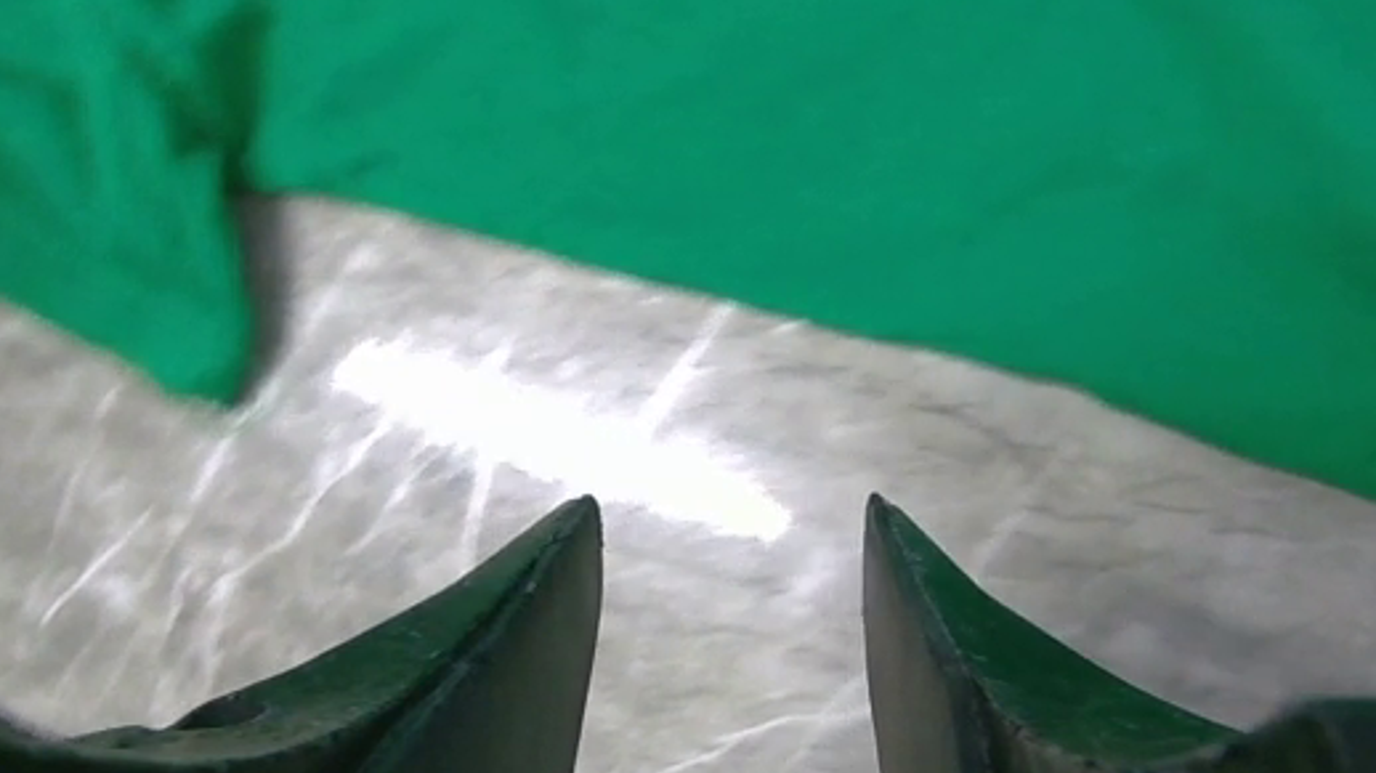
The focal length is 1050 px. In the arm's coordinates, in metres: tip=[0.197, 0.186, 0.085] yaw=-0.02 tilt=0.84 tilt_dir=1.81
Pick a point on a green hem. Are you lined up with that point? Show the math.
Green hem: pixel (931, 328)
Going straight down, the gripper lands at: (845, 459)
Error right in the picture ≈ 0.018 m
Error up in the picture ≈ 0.028 m
Picture right, in the arm's axes = (cos(yaw), sin(yaw)) = (cos(-0.02), sin(-0.02)) = (1.000, -0.020)
Picture up, in the arm's axes = (-sin(yaw), cos(yaw)) = (0.020, 1.000)
Move = error right × picture right + error up × picture up = 0.018 × (1.000, -0.020) + 0.028 × (0.020, 1.000) = (0.019, 0.028) m
Target = tip + move = (0.197, 0.186) + (0.019, 0.028) = (0.216, 0.214) m
Length of the move = √(0.019² + 0.028²) = 0.034 m
Lined up (within 0.02 m)? 0.034 ≥ 0.02, so no
